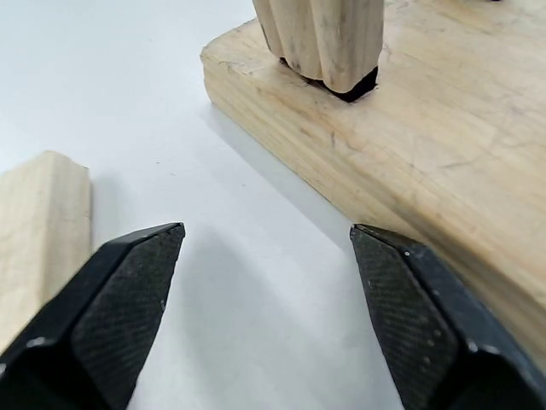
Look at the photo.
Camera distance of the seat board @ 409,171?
~78 millimeters

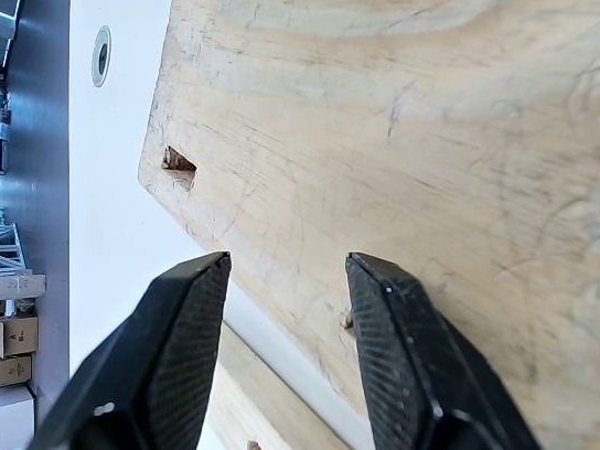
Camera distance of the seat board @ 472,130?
~85 millimeters

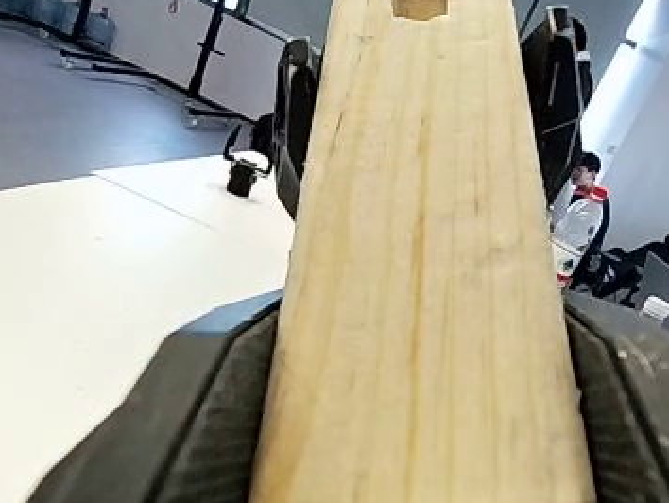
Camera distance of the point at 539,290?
~79 millimeters

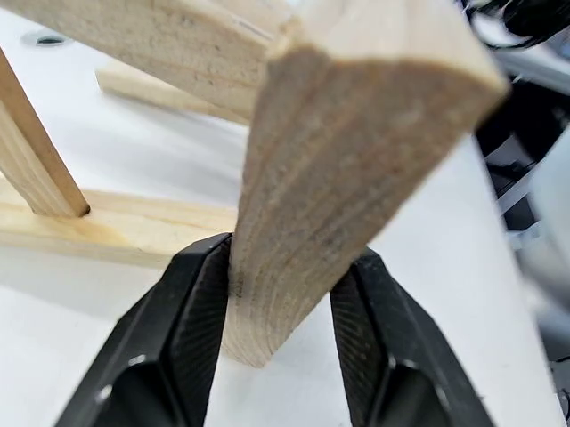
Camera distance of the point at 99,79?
~270 millimeters

